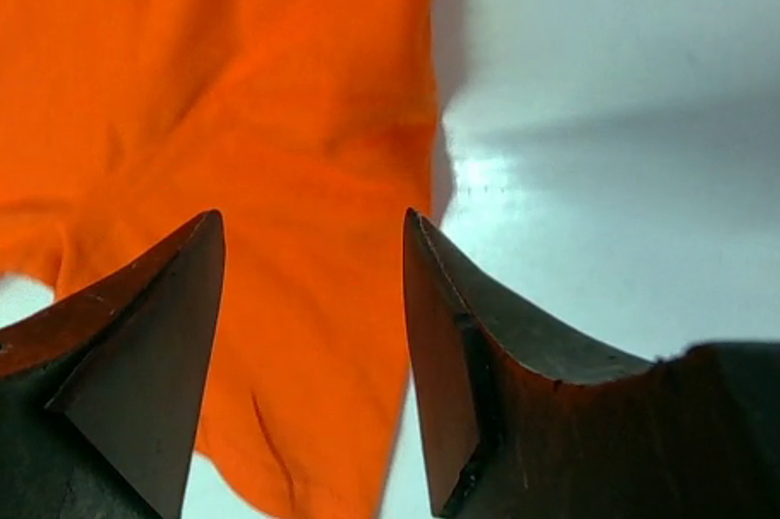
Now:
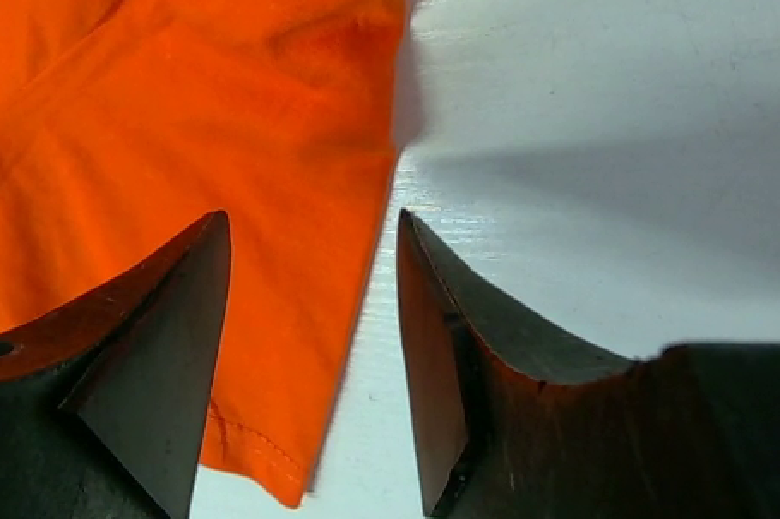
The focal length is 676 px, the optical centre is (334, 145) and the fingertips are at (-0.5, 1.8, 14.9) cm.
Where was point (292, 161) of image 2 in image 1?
[345, 242]
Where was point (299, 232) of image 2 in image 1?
[353, 302]
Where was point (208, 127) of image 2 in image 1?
[268, 214]
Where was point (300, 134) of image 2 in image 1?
[352, 219]
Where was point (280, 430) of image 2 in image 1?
[343, 482]
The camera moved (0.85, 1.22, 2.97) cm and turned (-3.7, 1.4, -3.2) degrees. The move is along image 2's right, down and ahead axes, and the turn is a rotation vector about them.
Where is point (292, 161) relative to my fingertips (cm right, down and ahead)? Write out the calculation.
Match in image 1: (345, 242)
Lens distortion: small
Without the rotation = (345, 242) rotated by (3.7, -1.4, 3.2) degrees = (324, 198)
Parallax in y = 198 − 161 = 37 px
Pixels from centre = 198 − 145 = 53 px
Depth = (focal length × move down − pixels from centre × move ahead) / parallax = (676 × 1.22 − 53 × 2.97) / 37 = (824.72 − 157.41) / 37 = 667.31 / 37 = 18.0 cm
Right of the camera = (x − centre x) × depth / focal length = (292 − 334) × 18.0 / 676 = -1.1 cm
Down from the camera = (y − centre y) × depth / focal length = (161 − 145) × 18.0 / 676 = 0.4 cm
Offset = (right, down, depth) − fingertips = (-1.1, 0.4, 18.0) − (-0.5, 1.8, 14.9) = (-0.6, -1.4, 3.1) cm
Between the fingers? no
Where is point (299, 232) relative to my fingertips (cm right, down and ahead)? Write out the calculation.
Match in image 1: (353, 302)
Lens distortion: small
Without the rotation = (353, 302) rotated by (3.7, -1.4, 3.2) degrees = (329, 257)
Parallax in x = 329 − 299 = 30 px
Pixels from centre = 329 − 334 = -5 px
Depth = (focal length × move right − pixels from centre × move ahead) / parallax = (676 × 0.85 − (-5) × 2.97) / 30 = (574.6 − (-14.85)) / 30 = 589.45 / 30 = 19.6 cm
Right of the camera = (x − centre x) × depth / focal length = (299 − 334) × 19.6 / 676 = -1.0 cm
Down from the camera = (y − centre y) × depth / focal length = (232 − 145) × 19.6 / 676 = 2.5 cm
Offset = (right, down, depth) − fingertips = (-1.0, 2.5, 19.6) − (-0.5, 1.8, 14.9) = (-0.5, 0.7, 4.7) cm
Between the fingers? no
